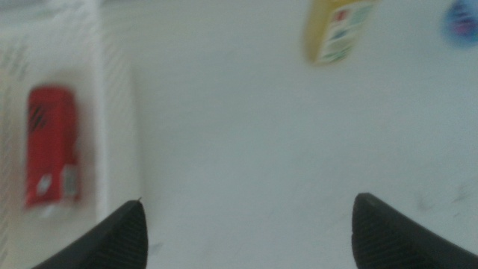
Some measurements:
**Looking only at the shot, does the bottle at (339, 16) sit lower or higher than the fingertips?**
Higher

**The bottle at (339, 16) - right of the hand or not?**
Yes

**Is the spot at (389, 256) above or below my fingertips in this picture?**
Below

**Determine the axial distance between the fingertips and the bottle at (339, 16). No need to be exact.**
Roughly 11in

